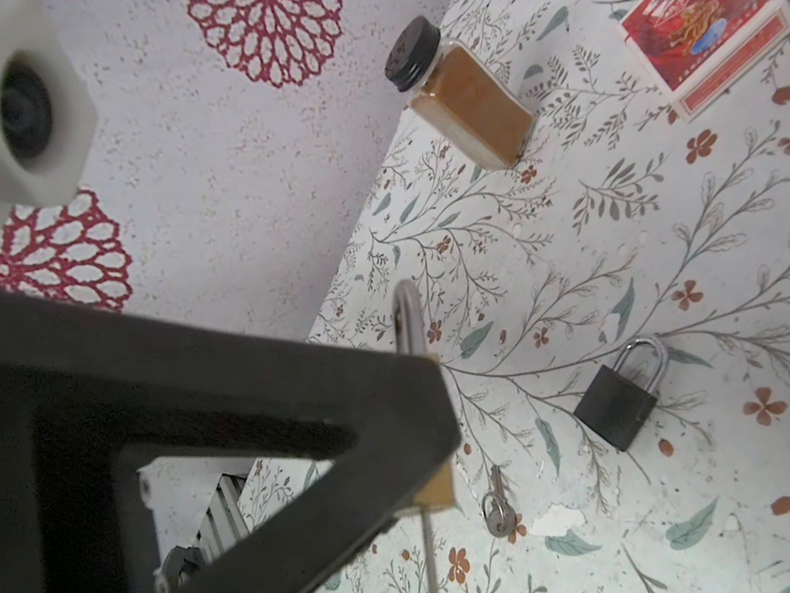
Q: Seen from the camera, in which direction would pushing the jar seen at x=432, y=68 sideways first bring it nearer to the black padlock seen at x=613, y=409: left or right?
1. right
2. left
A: 1
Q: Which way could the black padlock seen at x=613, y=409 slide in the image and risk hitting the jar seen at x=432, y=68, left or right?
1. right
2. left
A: 2
